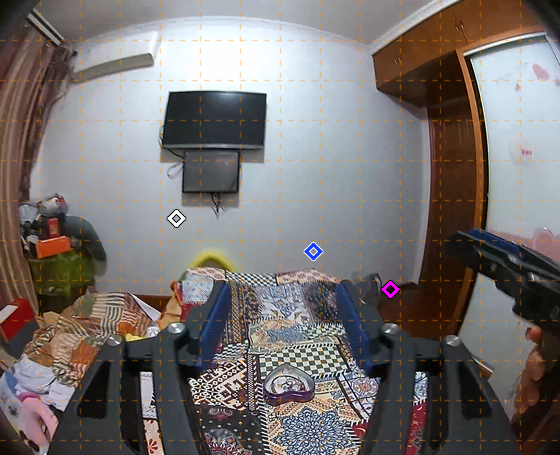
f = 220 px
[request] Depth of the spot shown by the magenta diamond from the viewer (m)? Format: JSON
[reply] {"answer_m": 2.07}
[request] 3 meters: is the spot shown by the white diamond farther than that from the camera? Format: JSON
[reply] {"answer": false}
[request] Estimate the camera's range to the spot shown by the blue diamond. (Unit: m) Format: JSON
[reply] {"answer_m": 1.79}
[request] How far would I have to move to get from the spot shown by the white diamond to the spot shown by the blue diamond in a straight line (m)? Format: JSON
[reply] {"answer_m": 1.09}
